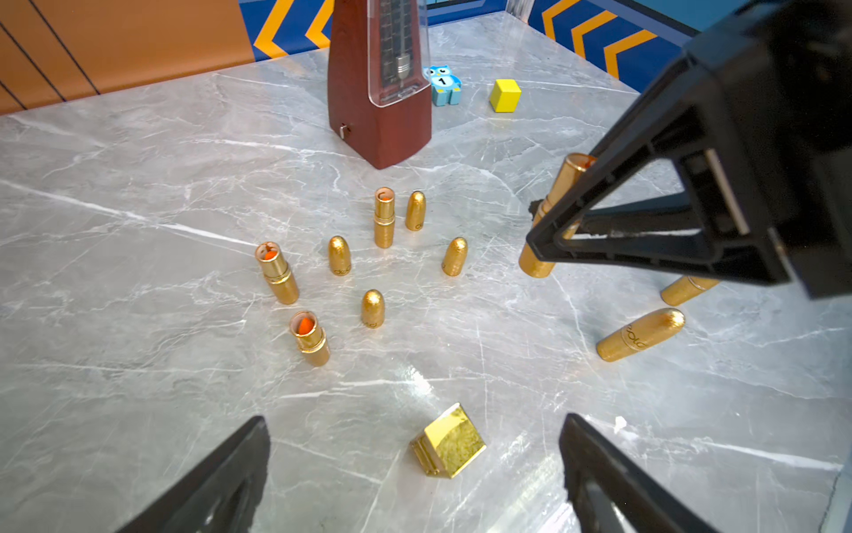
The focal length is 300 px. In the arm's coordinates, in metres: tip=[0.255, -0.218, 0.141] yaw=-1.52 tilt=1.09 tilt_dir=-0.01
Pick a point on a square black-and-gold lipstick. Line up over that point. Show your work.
Square black-and-gold lipstick: pixel (447, 441)
Spot straight below the gripper: (393, 459)
Offset right in the picture ≈ 0.021 m
Offset up in the picture ≈ 0.002 m
Picture right, in the arm's axes = (cos(yaw), sin(yaw)) = (cos(-1.52), sin(-1.52)) = (0.051, -0.999)
Picture up, in the arm's axes = (-sin(yaw), cos(yaw)) = (0.999, 0.051)
Move = offset right × picture right + offset up × picture up = 0.021 × (0.051, -0.999) + 0.002 × (0.999, 0.051) = (0.003, -0.021) m
Target = tip + move = (0.255, -0.218) + (0.003, -0.021) = (0.258, -0.239) m
Distance to move = √(0.003² + (-0.021)²) = 0.021 m
Already lined up (within 0.02 m)? 0.021 ≥ 0.02, so no
